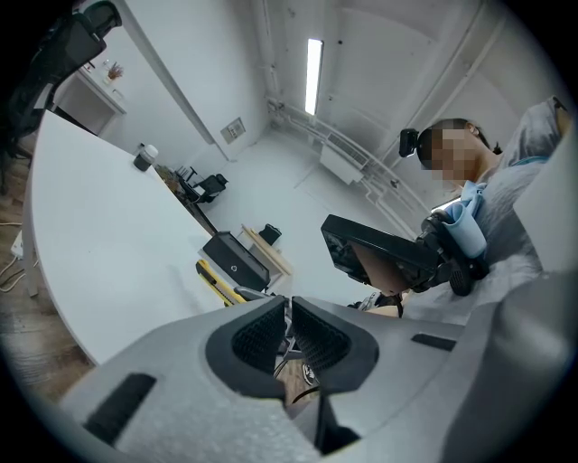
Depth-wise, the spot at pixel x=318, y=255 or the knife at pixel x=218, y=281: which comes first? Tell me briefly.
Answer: The knife at pixel x=218, y=281.
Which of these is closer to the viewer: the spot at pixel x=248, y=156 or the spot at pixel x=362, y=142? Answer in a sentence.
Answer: That would be the spot at pixel x=362, y=142.
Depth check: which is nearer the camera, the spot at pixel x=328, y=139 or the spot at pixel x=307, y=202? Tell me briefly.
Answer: Should be the spot at pixel x=328, y=139.
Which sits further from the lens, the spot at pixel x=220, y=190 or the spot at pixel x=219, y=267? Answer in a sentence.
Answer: The farther one is the spot at pixel x=220, y=190.
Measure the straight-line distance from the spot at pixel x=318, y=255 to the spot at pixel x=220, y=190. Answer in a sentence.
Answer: I'd say 2.46 m.
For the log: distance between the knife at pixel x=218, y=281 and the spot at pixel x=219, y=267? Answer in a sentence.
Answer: They're about 0.21 m apart.
